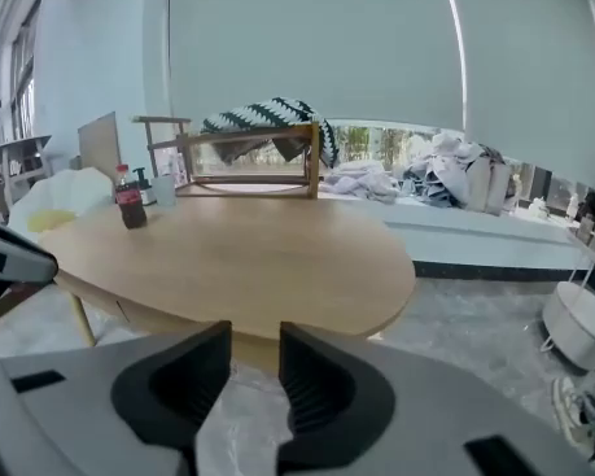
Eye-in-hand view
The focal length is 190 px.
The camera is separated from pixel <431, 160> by 90.8 cm.
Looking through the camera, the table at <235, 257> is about 30.2 cm away.
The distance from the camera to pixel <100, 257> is 26.1 cm.
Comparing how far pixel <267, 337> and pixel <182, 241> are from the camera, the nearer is pixel <267, 337>.
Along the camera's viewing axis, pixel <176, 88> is 90.2 cm out.
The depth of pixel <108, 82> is 71.5 cm.
